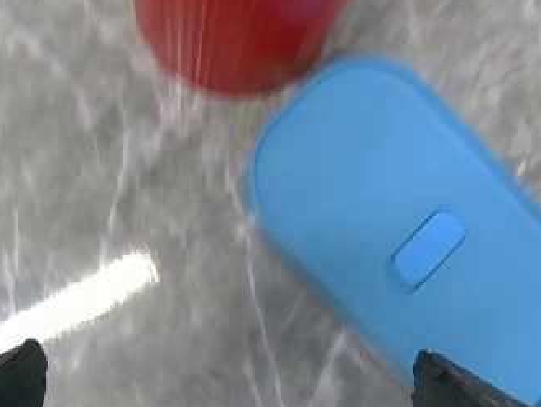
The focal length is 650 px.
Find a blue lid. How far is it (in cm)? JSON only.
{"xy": [377, 191], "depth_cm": 29.9}
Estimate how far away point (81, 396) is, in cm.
33.0
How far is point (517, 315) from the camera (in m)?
0.307
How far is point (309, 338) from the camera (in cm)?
34.4
